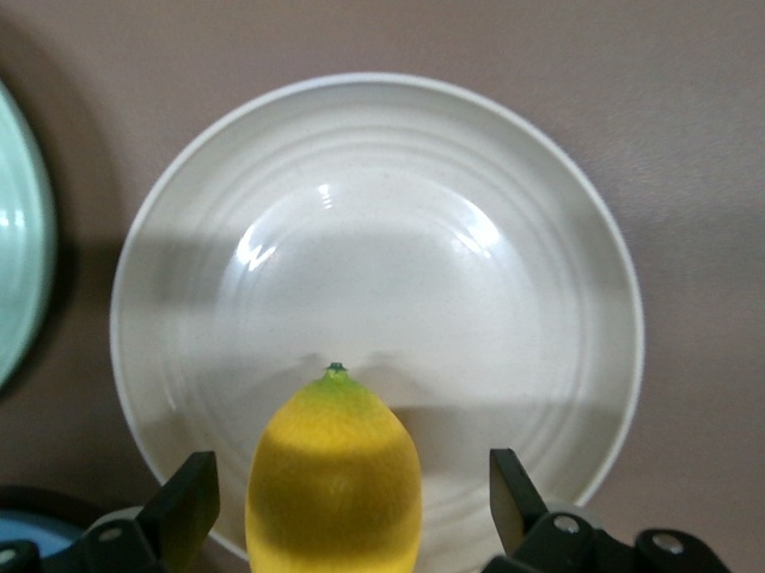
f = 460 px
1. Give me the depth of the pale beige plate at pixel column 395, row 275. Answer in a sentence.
By my estimate, the pale beige plate is 18.5 cm from the camera.
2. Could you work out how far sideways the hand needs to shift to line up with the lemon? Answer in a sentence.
The off-center distance of the lemon from the gripper centerline is 0.4 cm left.
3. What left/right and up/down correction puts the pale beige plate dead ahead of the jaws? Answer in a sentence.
Aligning the claw with the pale beige plate in the gripper's frame takes 1.5 cm right and 6.2 cm up.
